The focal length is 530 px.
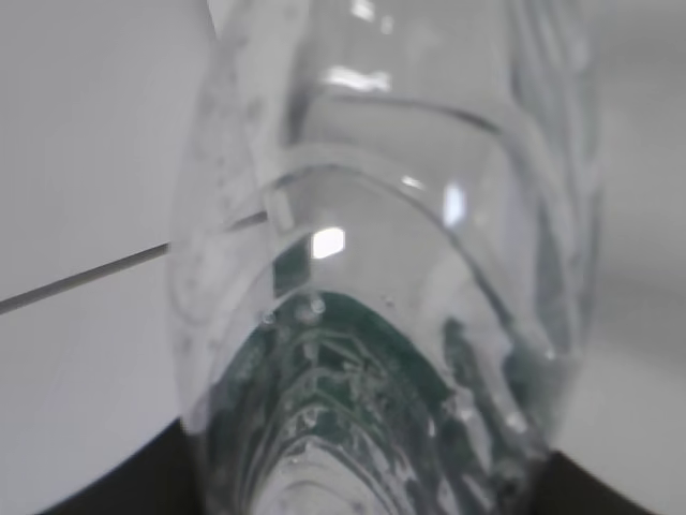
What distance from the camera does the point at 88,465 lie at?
1.204 feet

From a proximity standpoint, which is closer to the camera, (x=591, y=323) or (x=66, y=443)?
(x=591, y=323)

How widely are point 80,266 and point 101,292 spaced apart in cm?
2.2

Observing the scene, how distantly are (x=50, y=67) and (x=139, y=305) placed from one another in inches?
6.47

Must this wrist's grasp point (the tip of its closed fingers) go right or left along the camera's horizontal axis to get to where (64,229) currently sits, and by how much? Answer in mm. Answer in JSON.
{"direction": "left", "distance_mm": 180}

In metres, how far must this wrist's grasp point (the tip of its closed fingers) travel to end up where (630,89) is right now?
0.143

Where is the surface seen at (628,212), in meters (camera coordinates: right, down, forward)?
(0.107, -0.010, 0.199)

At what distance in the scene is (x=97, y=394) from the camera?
365 mm

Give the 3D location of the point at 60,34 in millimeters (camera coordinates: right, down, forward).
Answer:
(-176, -127, 331)

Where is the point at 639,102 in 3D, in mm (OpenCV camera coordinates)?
(102, -47, 183)

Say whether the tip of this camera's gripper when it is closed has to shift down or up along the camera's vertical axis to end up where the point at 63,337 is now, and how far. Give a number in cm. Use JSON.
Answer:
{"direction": "down", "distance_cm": 3.2}

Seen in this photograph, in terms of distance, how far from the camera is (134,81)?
0.360 m

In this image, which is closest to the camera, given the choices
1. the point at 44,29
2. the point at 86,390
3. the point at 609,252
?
the point at 609,252

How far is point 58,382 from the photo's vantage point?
349mm

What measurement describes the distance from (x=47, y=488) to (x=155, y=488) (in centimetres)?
35.6

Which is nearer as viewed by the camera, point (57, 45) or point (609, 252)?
point (609, 252)

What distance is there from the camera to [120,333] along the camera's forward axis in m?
0.370

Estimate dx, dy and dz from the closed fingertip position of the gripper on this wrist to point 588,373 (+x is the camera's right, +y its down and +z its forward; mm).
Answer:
(108, 28, 117)

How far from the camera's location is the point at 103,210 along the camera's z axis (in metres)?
0.354

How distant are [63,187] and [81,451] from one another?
0.588 ft

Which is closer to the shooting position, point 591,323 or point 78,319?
point 591,323

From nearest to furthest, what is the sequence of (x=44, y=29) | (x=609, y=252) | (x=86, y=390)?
(x=609, y=252) → (x=44, y=29) → (x=86, y=390)

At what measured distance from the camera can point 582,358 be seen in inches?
9.32

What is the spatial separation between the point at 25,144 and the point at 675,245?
345 millimetres

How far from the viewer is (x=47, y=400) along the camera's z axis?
34.6 cm

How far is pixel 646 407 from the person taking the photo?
221 millimetres

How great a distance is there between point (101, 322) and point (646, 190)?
33.0 centimetres
